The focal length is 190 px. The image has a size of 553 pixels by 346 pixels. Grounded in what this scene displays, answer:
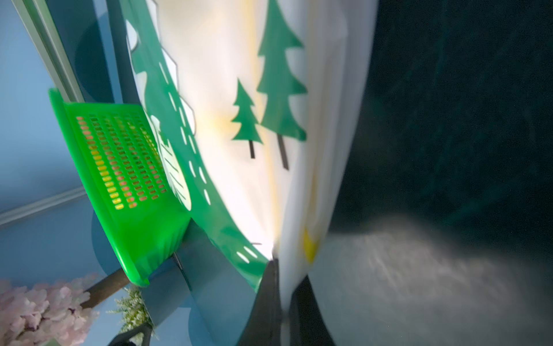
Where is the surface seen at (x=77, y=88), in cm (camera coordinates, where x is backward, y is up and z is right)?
(-36.0, 13.8, -36.9)

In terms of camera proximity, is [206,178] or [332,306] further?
[332,306]

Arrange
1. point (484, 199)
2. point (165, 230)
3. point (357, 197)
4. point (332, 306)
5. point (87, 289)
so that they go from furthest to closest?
point (87, 289) > point (165, 230) > point (332, 306) > point (357, 197) > point (484, 199)

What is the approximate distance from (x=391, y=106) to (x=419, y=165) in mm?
22

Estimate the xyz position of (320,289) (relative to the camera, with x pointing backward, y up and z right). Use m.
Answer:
(-0.137, -0.080, 0.032)

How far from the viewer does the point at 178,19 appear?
73 mm

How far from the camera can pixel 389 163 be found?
0.08 meters

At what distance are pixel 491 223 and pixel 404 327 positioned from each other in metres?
0.07

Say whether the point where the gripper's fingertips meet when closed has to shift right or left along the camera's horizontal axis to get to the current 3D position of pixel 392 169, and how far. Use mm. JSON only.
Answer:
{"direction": "right", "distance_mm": 47}

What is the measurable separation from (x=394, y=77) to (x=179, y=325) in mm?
960

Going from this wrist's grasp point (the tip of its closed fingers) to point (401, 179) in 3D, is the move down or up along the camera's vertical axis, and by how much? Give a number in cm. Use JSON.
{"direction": "up", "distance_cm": 4.6}

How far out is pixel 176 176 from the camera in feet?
0.47

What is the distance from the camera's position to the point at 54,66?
12.11 inches

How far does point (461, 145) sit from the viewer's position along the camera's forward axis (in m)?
0.06

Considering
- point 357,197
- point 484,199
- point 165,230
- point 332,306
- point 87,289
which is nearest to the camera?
point 484,199

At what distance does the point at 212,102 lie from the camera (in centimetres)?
7.8

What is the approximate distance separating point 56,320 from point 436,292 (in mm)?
765

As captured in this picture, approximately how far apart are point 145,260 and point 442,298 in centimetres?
29.1

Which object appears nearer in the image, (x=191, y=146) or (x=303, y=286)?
(x=303, y=286)

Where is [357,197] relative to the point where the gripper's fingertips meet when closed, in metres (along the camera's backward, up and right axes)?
(0.002, 0.038, 0.039)

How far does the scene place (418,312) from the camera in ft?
0.29

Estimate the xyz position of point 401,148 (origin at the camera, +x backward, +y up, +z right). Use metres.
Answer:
(-0.073, 0.007, 0.048)

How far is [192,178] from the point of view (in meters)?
0.12

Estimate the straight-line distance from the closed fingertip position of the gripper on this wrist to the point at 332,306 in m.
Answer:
0.07

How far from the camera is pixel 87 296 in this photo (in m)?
0.53

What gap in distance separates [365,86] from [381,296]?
0.321 feet

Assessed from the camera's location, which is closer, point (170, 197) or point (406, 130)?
point (406, 130)
